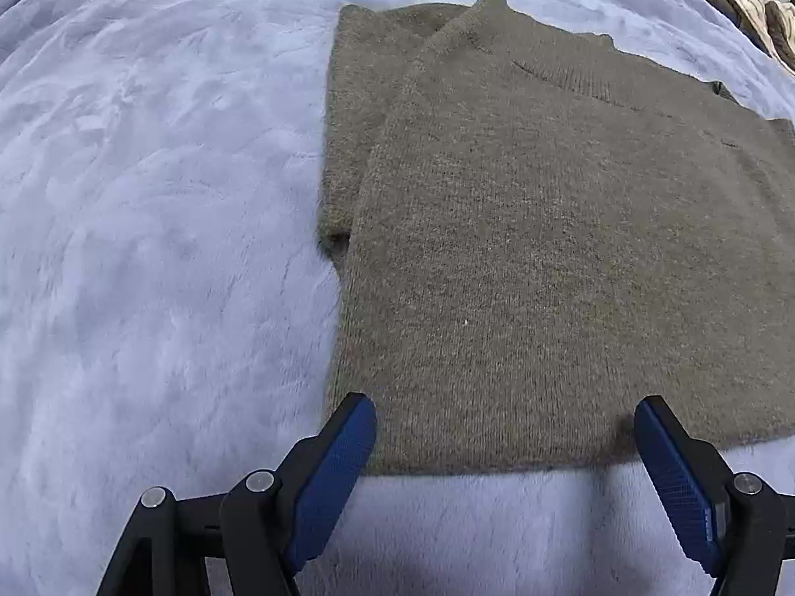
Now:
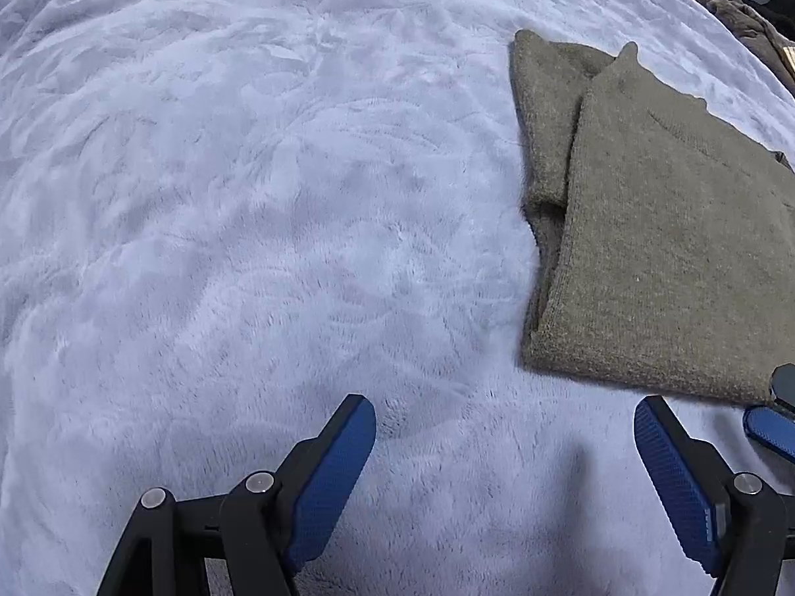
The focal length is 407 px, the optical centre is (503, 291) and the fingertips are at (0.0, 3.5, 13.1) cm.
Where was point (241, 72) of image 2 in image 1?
[52, 161]
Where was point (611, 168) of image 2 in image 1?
[438, 157]
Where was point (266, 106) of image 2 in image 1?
[64, 197]
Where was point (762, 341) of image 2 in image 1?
[696, 356]
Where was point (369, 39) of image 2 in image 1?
[170, 77]
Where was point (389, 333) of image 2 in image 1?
[158, 451]
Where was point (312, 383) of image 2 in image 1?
[100, 511]
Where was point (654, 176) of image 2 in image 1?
[510, 151]
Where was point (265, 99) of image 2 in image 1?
[64, 189]
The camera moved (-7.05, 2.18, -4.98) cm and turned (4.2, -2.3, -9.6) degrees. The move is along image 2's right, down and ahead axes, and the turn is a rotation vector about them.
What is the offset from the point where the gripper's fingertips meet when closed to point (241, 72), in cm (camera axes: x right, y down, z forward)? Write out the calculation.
In image 1: (52, 161)
Lens distortion: too large to triangulate
Depth by eye ~ 15.8 cm
Right of the camera ~ -13.9 cm
Down from the camera ~ -11.6 cm
Offset = (right, down, depth) - fingertips = (-13.9, -11.6, 15.8) - (0.0, 3.5, 13.1) = (-13.9, -15.1, 2.7) cm
Would closing now pinch that exact spot? no
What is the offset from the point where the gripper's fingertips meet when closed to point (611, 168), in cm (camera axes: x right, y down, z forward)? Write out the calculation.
In image 1: (438, 157)
Lens distortion: small
Without the rotation = (438, 157) rotated by (-4.2, 2.3, 9.6) degrees = (476, 182)
Disparity in x = 476 - 611 = -135 px
Pixels from centre = 476 - 503 = -27 px
Depth = (focal length * move right - pixels from centre * move ahead) / disparity = (407 * (-7.05) - (-27) * (-4.98)) / (-135) = (-2869.35 - 134.46) / (-135) = -3003.81 / (-135) = 22.3 cm
Right of the camera ~ 6.2 cm
Down from the camera ~ -7.2 cm
Offset = (right, down, depth) - fingertips = (6.2, -7.2, 22.3) - (0.0, 3.5, 13.1) = (6.2, -10.7, 9.2) cm
Would closing now pinch that exact spot? no
